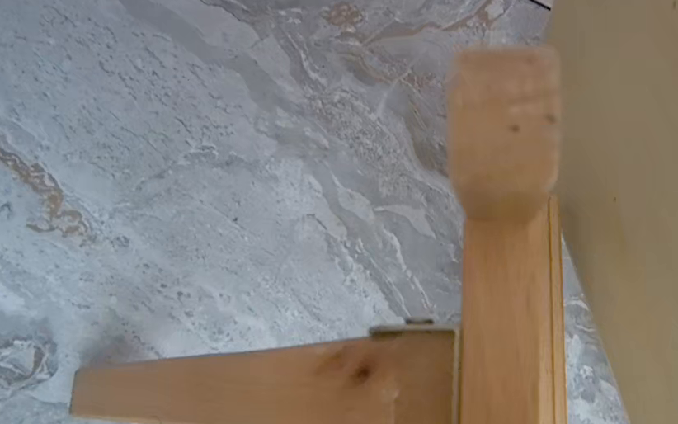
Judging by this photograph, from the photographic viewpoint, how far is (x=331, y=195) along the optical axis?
0.325 m

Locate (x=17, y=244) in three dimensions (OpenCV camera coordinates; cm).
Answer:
(-13.8, 1.4, 30.6)

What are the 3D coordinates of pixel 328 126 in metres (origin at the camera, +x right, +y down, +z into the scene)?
(-0.002, -0.046, 0.335)

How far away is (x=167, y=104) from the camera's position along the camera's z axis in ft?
1.080

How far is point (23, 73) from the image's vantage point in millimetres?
326

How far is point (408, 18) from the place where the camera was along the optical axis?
35.8cm

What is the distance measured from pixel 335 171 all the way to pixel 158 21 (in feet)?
0.387

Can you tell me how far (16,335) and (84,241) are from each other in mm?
46

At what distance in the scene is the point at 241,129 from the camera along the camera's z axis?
12.98 inches

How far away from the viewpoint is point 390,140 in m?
0.337

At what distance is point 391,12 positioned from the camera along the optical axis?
357mm

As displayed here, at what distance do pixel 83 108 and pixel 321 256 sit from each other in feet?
0.436

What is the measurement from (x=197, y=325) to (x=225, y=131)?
3.79 inches

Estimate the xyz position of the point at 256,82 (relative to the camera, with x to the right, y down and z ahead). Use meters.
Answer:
(-0.041, -0.067, 0.337)

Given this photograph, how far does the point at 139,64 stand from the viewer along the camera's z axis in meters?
0.333

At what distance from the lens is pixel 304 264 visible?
1.032 feet
